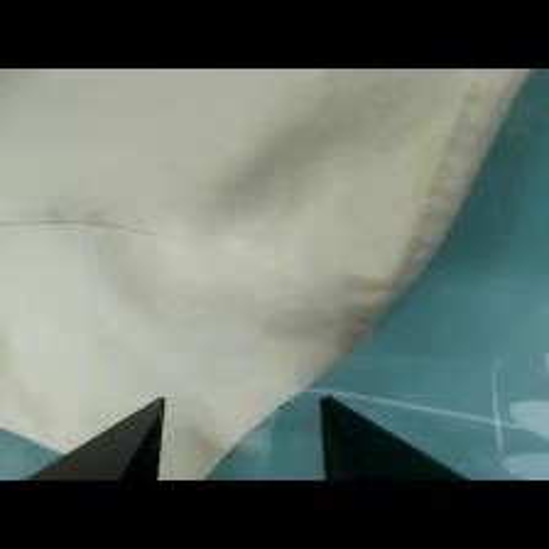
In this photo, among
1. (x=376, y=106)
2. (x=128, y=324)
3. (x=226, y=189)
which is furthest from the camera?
(x=128, y=324)

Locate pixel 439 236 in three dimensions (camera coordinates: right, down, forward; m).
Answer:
(0.050, -0.017, 0.140)

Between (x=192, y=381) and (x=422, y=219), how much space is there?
10.9 cm

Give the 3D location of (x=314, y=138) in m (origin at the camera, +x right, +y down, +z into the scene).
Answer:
(0.019, -0.042, 0.139)

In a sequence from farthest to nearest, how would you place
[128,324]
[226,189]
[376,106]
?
[128,324] → [226,189] → [376,106]

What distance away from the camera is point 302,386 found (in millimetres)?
190

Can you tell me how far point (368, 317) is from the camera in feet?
0.533

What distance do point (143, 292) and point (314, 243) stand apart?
0.227ft

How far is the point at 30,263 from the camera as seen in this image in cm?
21.2

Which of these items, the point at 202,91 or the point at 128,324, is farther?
the point at 128,324

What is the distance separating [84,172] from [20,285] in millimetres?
67

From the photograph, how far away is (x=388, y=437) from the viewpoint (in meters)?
0.158

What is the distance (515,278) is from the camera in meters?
0.137

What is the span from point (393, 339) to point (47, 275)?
0.421 feet

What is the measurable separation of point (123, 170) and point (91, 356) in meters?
0.088

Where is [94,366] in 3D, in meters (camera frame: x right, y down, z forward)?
(-0.059, 0.025, 0.232)

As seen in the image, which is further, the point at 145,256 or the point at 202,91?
the point at 145,256

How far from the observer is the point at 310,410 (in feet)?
0.641

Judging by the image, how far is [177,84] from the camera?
5.79 inches

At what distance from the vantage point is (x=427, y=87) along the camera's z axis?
122 millimetres

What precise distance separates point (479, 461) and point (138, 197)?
134mm

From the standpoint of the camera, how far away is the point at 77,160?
176 mm
